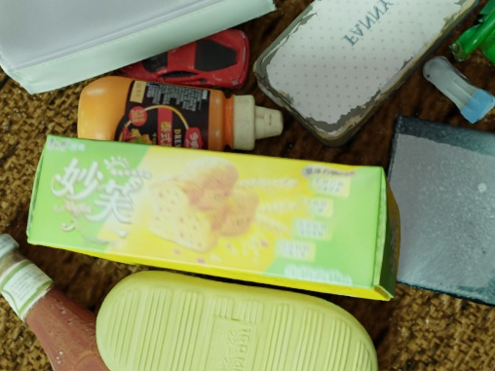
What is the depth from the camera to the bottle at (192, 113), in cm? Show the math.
Edges: (78, 105), (283, 124)
True span across the line of sight ≈ 15.2 cm
Span in pixels = √((283 − 78)² + (124 − 105)²) = 206 px
Focal length ≈ 890 px
Distance = focal length × true span ÷ span in pixels = 890 × 15.2 ÷ 206 = 65.7 cm
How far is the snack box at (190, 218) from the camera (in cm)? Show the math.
Edges: (32, 190), (399, 237)
True span across the line of sight ≈ 23.8 cm
Span in pixels = √((399 − 32)² + (237 − 190)²) = 370 px
Distance = focal length × true span ÷ span in pixels = 890 × 23.8 ÷ 370 = 57.2 cm
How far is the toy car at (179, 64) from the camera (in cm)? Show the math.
Edges: (120, 69), (249, 69)
True span across the line of sight ≈ 9.9 cm
Span in pixels = 249 − 120 = 129 px
Distance = focal length × true span ÷ span in pixels = 890 × 9.9 ÷ 129 = 68.3 cm
